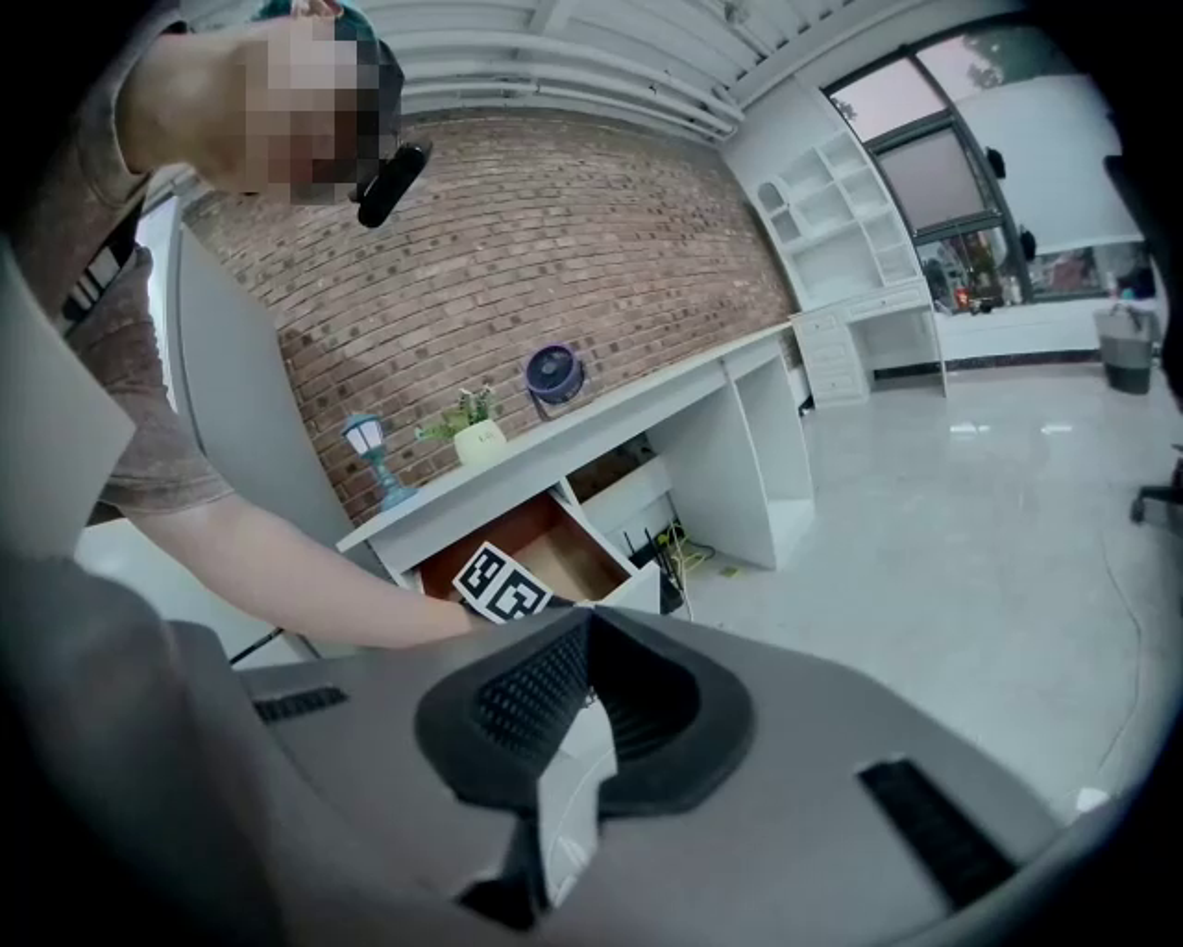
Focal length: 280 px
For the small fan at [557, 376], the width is 15.3 centimetres.
